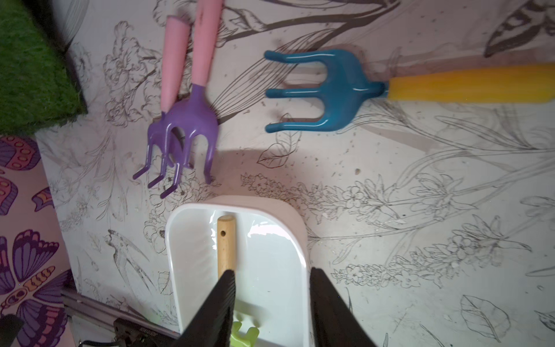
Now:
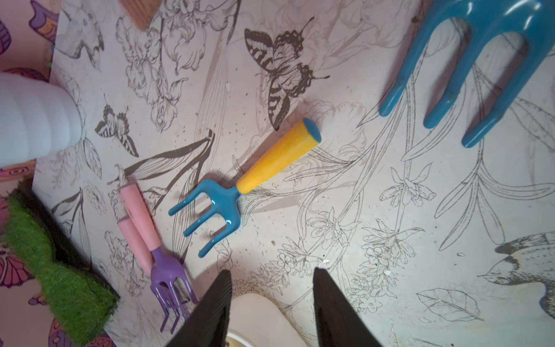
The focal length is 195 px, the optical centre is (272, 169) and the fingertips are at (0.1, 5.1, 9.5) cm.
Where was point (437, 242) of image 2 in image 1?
[531, 267]
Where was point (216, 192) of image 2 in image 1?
[344, 75]
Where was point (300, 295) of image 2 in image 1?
[339, 235]
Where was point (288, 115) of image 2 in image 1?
[518, 49]
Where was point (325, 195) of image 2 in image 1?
[468, 161]
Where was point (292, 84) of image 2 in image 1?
out of view
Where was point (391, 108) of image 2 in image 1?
out of view
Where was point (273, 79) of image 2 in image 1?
out of view
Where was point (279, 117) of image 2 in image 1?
[506, 43]
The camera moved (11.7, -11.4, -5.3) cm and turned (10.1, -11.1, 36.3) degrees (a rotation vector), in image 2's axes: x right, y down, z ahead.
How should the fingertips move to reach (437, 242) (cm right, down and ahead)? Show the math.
Same point in image 1: (531, 267)
Lens distortion: small
Corrected for the turn = (531, 267) rotated by (-10.1, 11.1, -36.3) degrees = (715, 85)
Disparity in x = 715 − 437 = 278 px
Pixels from centre = 715 − 272 = 443 px
Depth = (focal length × move right − pixels from centre × move ahead) ÷ disparity = (195 × 11.7 − 443 × (-5.3)) ÷ 278 = (2281.5 − (-2347.9)) ÷ 278 = 4629.4 ÷ 278 = 16.7 cm
Right of the camera ≈ 14.1 cm
Down from the camera ≈ 5.8 cm
From the fingertips = (right, down, depth) − fingertips = (14.1, 5.8, 16.7) − (0.1, 5.1, 9.5) = (14.0, 0.7, 7.2) cm
Between the fingers? no
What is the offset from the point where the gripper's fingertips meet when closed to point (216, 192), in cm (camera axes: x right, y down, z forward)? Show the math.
Same point in image 1: (344, 75)
Lens distortion: small
Corrected for the turn = (344, 75) rotated by (-10.1, 11.1, -36.3) degrees = (319, 74)
Disparity in y = 74 − 192 = -118 px
Pixels from centre = 74 − 169 = -95 px
Depth = (focal length × move down − pixels from centre × move ahead) ÷ disparity = (195 × (-11.4) − (-95) × (-5.3)) ÷ (-118) = (-2223 − 503.5) ÷ (-118) = -2726.5 ÷ (-118) = 23.1 cm
Right of the camera ≈ -6.6 cm
Down from the camera ≈ 2.5 cm
From the fingertips = (right, down, depth) − fingertips = (-6.6, 2.5, 23.1) − (0.1, 5.1, 9.5) = (-6.7, -2.6, 13.6) cm
Between the fingers? no
